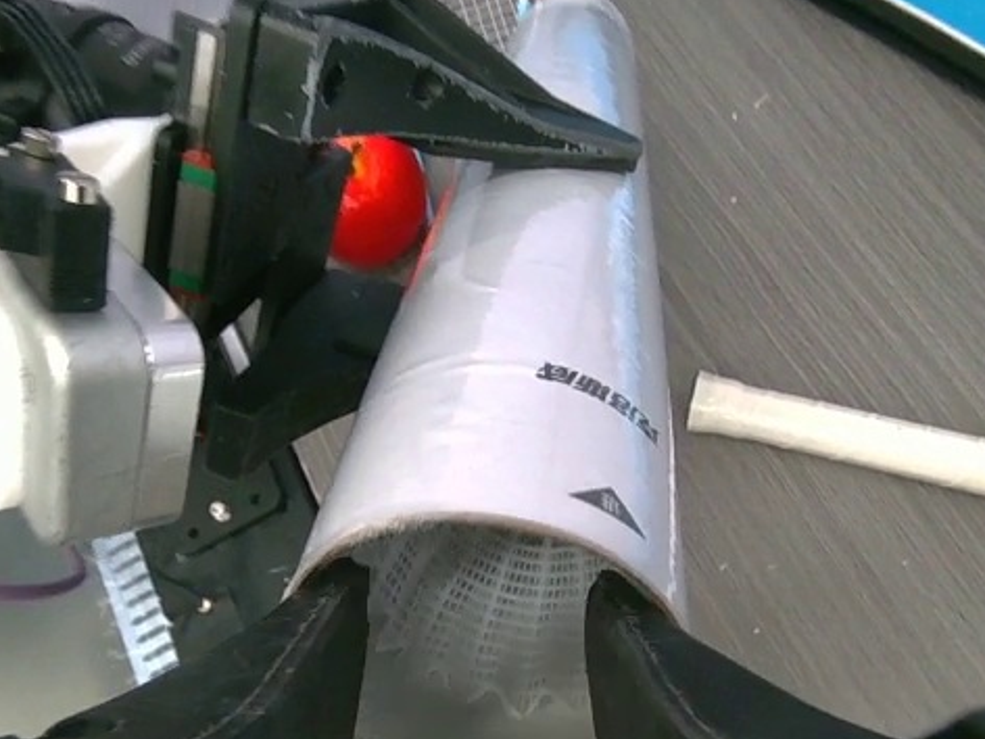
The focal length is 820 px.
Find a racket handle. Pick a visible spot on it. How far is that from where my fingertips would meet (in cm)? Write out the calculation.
Where the fingertips would meet: pixel (472, 584), depth ≈ 14.9 cm
Racket handle: pixel (727, 408), depth ≈ 40.6 cm
Ahead = object depth - fingertip depth = 40.6 - 14.9 = 25.7 cm
Right of the fingertips ≈ 12.2 cm
Down from the fingertips ≈ -5.7 cm
Total distance = sqrt(ahead^2 + right^2 + down^2) = sqrt(25.7^2 + 12.2^2 + (-5.7)^2) = 29.0 cm
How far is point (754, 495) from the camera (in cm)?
41.3
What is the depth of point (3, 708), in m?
0.458
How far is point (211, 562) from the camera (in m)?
0.452
